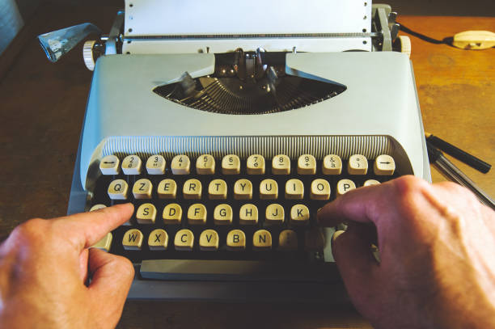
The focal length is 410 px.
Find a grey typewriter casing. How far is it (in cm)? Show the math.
Location: (264, 134)
Opposite edges: (78, 151), (420, 124)
Span in the image = √((420 - 78)² + (151 - 124)²) = 343 px
Actual span ≈ 26.8 cm
Distance = focal length × actual span / span in the image = 410 × 26.8 / 343 = 32.0 cm
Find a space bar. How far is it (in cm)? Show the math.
Location: (237, 271)
Opposite edges: (140, 269), (337, 272)
Span in the image = √((337 - 140)² + (272 - 269)²) = 197 px
Actual span ≈ 14.5 cm
Distance = focal length × actual span / span in the image = 410 × 14.5 / 197 = 30.2 cm
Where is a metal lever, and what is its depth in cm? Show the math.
Location: (65, 40)
Opposite edges: (43, 49), (95, 26)
Span in the image = √((95 - 43)² + (49 - 26)²) = 57 px
Actual span ≈ 4.9 cm
Distance = focal length × actual span / span in the image = 410 × 4.9 / 57 = 35.2 cm
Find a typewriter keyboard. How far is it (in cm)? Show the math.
Location: (226, 208)
Opposite edges: (90, 210), (396, 174)
Span in the image = √((396 - 90)² + (210 - 174)²) = 308 px
Actual span ≈ 23.6 cm
Distance = focal length × actual span / span in the image = 410 × 23.6 / 308 = 31.4 cm
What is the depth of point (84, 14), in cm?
50.1
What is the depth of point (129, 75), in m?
0.337
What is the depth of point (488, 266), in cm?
21.4
